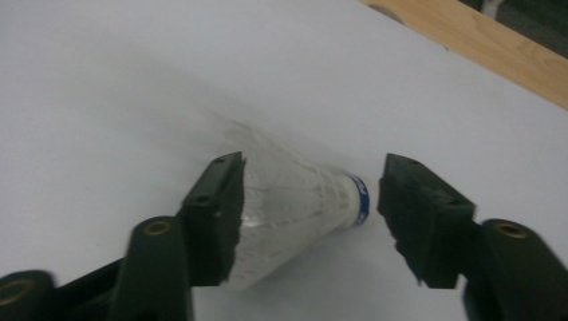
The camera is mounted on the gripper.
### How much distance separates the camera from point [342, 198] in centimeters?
~12.5 cm

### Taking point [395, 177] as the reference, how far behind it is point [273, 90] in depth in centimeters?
~8.4 cm

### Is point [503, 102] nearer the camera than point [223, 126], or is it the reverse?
point [223, 126]

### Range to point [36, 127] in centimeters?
~13.6 cm

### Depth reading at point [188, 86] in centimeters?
~16.2 cm

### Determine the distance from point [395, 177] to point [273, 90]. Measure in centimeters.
~10.4 cm

